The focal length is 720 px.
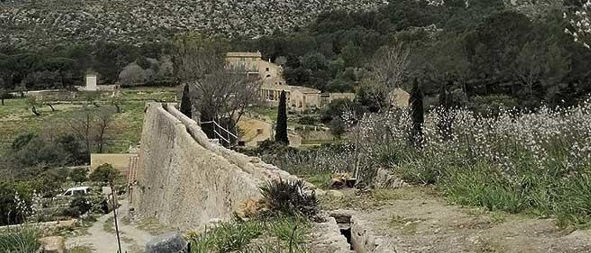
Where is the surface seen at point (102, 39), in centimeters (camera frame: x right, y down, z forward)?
(-1774, -795, 6625)

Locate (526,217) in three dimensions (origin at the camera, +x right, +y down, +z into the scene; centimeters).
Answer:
(218, 86, 682)

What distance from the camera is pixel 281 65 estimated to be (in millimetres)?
57875

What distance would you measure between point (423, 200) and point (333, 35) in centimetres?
5679

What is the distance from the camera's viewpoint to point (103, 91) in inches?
2243

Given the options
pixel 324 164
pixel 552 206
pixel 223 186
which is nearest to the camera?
pixel 552 206

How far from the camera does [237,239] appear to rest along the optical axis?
241 inches

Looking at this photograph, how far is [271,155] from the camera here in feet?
77.8

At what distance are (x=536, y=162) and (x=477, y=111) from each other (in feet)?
66.4

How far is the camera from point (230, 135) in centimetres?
2812

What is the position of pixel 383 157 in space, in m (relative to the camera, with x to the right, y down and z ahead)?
(1.48, 0.51, 12.07)

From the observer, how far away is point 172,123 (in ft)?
58.1

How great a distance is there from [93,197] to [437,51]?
77.1 ft

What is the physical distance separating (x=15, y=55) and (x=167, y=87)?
12.7m

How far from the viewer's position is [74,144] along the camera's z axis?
40781 mm

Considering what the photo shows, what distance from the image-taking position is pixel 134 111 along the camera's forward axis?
48906 millimetres

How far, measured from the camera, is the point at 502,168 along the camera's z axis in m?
8.19

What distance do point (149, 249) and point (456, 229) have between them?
3279mm

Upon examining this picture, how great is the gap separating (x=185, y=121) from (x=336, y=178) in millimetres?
7089

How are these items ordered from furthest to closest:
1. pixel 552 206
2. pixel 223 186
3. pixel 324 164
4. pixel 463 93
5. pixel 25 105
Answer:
pixel 25 105
pixel 463 93
pixel 324 164
pixel 223 186
pixel 552 206

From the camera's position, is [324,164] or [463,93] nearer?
[324,164]

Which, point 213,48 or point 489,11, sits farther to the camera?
point 489,11

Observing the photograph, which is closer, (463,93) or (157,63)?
(463,93)
